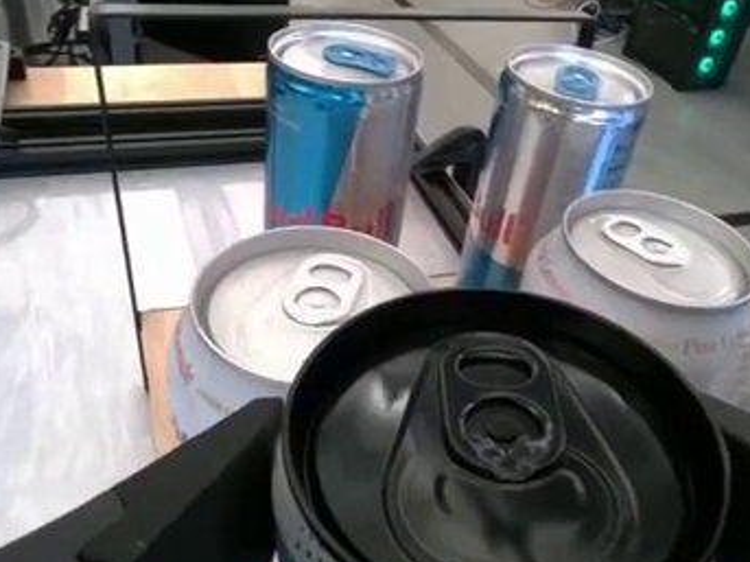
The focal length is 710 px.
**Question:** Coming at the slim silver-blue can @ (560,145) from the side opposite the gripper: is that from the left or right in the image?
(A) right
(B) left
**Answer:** (A)

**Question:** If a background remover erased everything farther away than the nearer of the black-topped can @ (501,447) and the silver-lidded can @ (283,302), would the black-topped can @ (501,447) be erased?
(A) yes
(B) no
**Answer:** (B)

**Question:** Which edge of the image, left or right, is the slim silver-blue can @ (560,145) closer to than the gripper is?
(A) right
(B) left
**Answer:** (A)

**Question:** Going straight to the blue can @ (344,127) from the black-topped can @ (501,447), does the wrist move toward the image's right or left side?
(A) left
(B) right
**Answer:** (A)

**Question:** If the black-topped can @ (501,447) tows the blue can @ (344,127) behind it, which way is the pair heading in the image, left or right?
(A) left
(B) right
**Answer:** (B)

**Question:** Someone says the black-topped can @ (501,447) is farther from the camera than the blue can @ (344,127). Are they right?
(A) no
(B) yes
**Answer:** (A)

